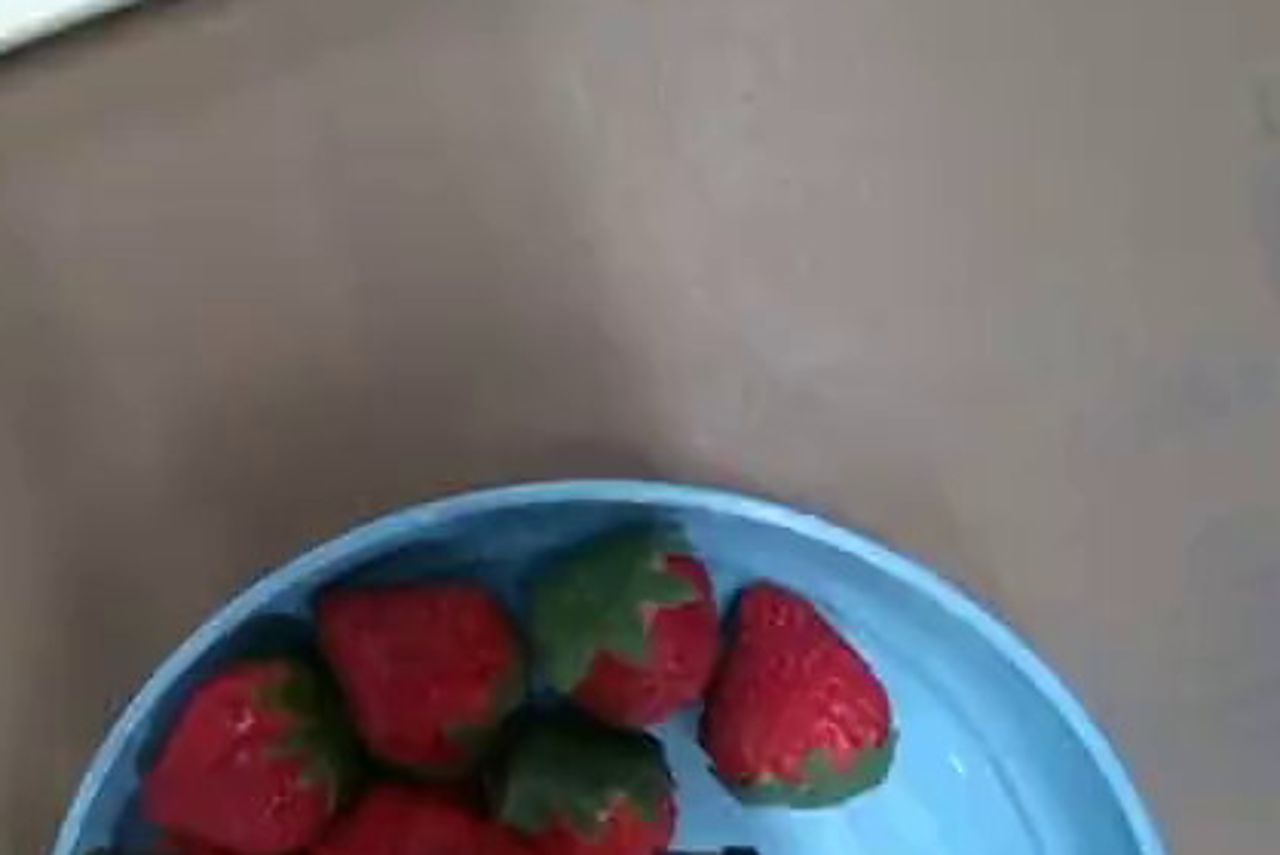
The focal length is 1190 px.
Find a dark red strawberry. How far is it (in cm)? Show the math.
Position in the image: (797, 733)
Edge pixels: (714, 680), (894, 730)
Span in the image = √((894 - 714)² + (730 - 680)²) = 187 px
Physical span ≈ 2.9 cm
Distance from the camera = focal length · physical span / span in the image = 1190 · 2.9 / 187 = 18.5 cm
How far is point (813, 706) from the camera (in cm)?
18.6
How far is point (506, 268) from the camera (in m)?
0.21
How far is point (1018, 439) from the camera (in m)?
0.21
